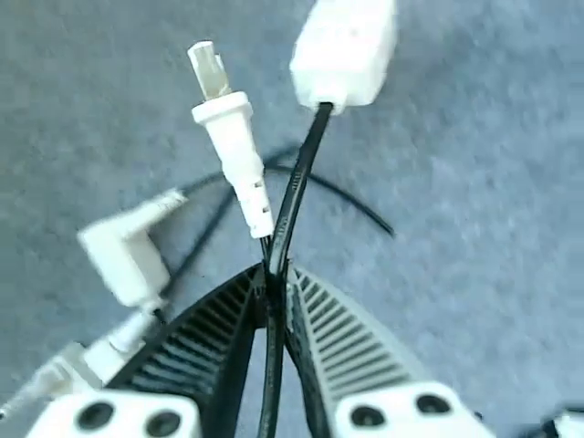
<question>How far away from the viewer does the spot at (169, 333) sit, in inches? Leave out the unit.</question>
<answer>3.8</answer>
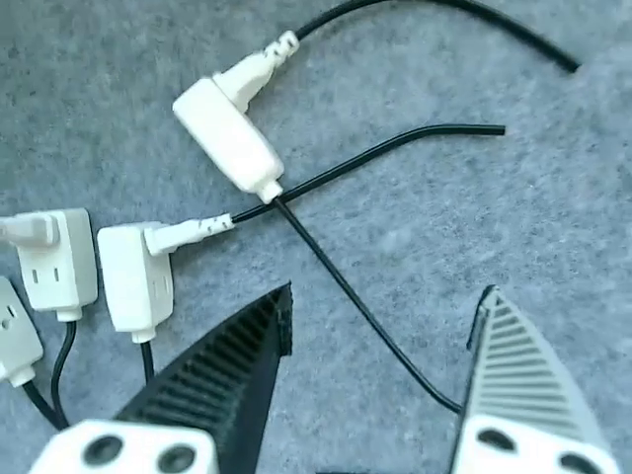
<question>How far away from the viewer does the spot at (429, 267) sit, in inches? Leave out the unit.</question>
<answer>8.1</answer>
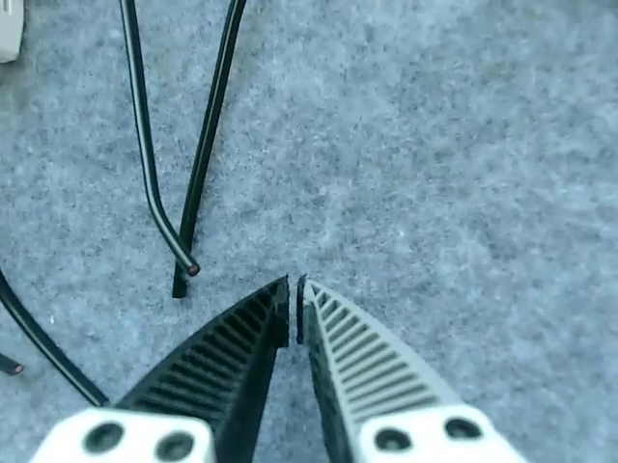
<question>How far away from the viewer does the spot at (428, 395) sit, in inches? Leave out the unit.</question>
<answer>3.2</answer>
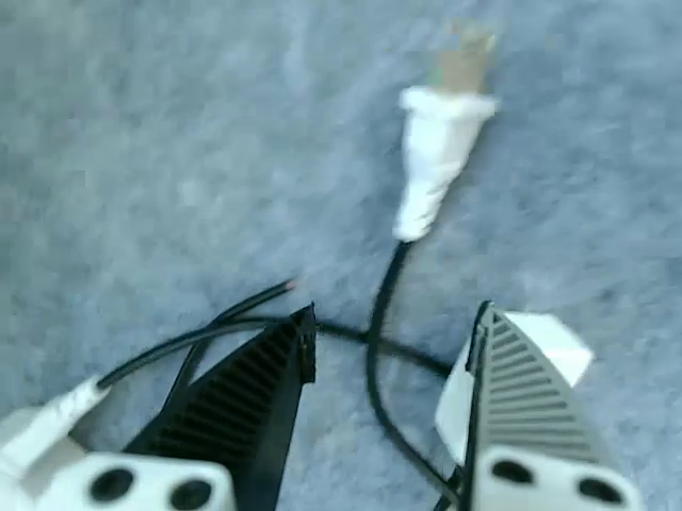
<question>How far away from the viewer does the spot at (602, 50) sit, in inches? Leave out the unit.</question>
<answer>4.7</answer>
